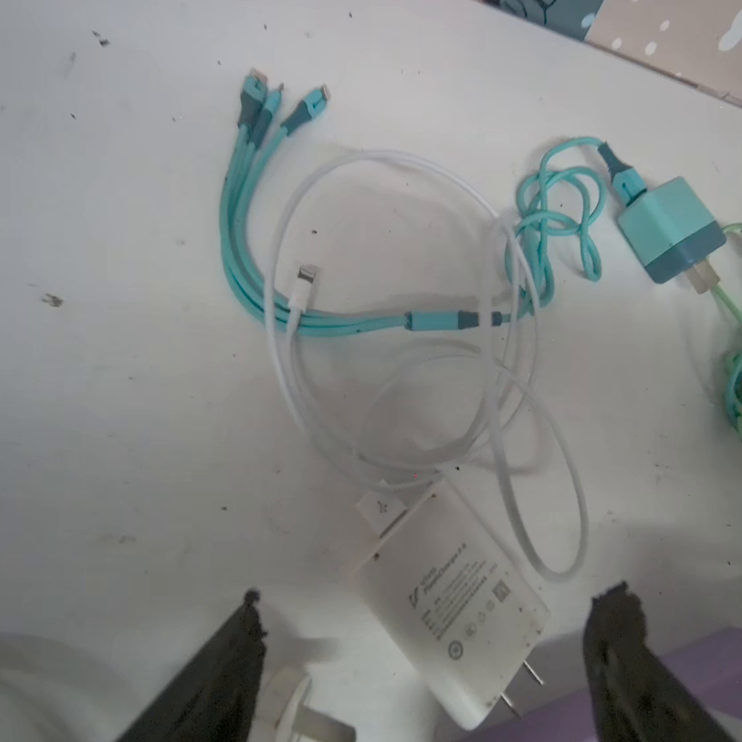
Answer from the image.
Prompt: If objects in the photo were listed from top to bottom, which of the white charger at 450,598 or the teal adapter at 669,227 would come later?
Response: The white charger

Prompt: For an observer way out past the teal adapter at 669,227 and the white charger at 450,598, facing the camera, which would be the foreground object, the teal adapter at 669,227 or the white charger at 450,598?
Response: The teal adapter

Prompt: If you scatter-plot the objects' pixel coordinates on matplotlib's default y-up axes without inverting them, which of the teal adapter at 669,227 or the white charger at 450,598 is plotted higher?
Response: The white charger

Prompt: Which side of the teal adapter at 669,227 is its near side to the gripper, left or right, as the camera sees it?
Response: Left

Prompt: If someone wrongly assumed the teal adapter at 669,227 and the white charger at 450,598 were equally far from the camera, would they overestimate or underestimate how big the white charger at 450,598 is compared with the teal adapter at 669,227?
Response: Overestimate

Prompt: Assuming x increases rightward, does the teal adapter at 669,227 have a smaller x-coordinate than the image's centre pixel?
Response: No

